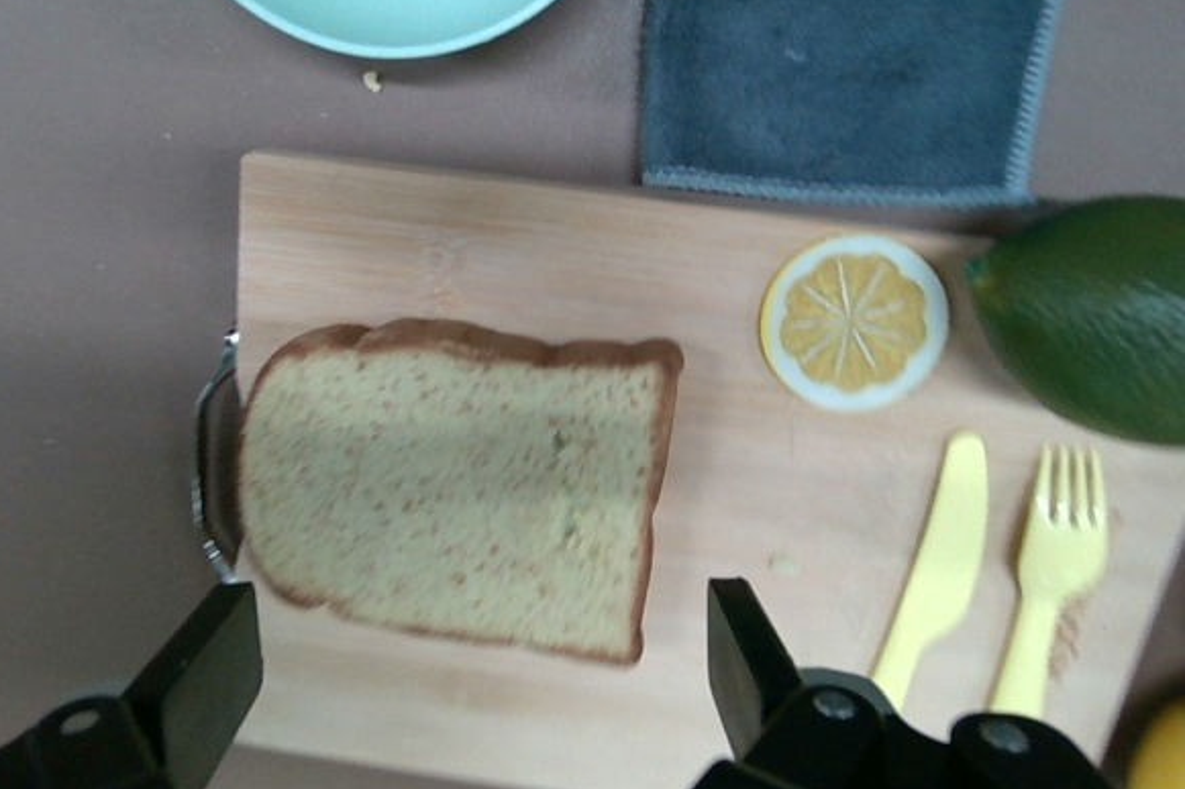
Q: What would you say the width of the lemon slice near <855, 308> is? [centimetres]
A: That'd be about 5.8 cm.
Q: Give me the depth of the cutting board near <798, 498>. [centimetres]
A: 27.4 cm.
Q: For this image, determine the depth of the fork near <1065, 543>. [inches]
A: It's about 10.4 in away.
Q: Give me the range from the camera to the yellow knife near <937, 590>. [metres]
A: Estimated at 0.277 m.
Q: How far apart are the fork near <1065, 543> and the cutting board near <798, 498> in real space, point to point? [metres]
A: That's roughly 0.089 m.
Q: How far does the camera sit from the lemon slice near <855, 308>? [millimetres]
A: It's 252 mm away.
